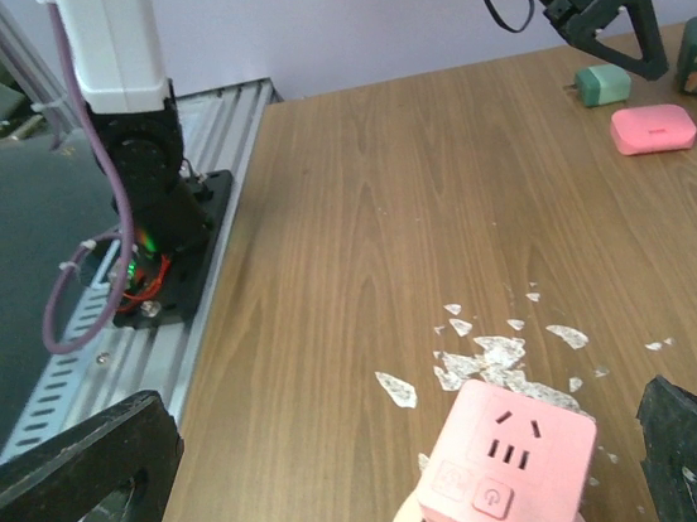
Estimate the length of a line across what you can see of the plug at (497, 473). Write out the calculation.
True size ≈ 5.8 cm
Endpoints: (433, 452), (578, 501)
Size in pixels = sqrt((578 - 433)^2 + (501 - 452)^2) = 153 px
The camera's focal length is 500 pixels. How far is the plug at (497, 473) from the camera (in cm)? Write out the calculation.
Distance = focal length * true size / size in pixels = 500 * 5.8 / 153 = 19.0 cm
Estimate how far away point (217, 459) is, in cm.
31.4
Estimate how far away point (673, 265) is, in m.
0.355
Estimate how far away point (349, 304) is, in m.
0.385
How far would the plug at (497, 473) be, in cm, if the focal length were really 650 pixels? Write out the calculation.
Distance = focal length * true size / size in pixels = 650 * 5.8 / 153 = 24.6 cm
